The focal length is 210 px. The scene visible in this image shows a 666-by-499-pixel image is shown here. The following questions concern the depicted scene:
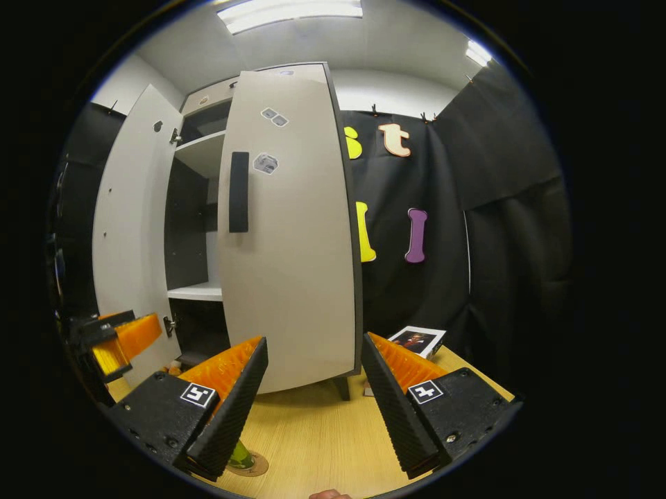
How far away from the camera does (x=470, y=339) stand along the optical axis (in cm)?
86.8

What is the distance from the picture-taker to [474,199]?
844 mm

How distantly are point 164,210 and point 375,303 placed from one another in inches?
34.74

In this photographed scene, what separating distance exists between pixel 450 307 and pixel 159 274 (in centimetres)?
122.6

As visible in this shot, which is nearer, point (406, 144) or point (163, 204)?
point (163, 204)

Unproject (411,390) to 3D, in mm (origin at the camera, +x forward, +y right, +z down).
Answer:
(67, 38, 69)

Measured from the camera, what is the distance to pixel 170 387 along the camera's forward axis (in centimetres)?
4.8

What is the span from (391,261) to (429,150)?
0.723 meters

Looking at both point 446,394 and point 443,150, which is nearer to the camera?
point 446,394

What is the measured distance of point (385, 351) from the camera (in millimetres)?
118

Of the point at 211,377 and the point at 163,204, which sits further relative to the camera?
the point at 163,204

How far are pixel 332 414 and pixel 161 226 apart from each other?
0.697 m

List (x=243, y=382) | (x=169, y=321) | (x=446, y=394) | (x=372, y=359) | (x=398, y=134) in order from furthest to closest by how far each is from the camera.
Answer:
(x=398, y=134)
(x=169, y=321)
(x=372, y=359)
(x=243, y=382)
(x=446, y=394)

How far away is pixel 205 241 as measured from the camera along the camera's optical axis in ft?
2.247

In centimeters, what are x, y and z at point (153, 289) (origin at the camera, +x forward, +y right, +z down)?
(37.1, -45.2, 10.5)

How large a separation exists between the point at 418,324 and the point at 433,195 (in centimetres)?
70.9

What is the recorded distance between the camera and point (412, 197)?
2.871 feet

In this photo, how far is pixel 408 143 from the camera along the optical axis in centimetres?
87.3

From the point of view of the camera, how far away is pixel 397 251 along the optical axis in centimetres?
87.2

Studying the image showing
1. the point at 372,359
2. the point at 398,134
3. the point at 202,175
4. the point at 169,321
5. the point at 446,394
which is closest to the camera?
the point at 446,394

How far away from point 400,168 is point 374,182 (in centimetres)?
17.0

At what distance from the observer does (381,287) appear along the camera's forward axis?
2.848 ft

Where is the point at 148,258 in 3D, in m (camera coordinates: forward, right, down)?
(0.366, -0.455, 0.014)
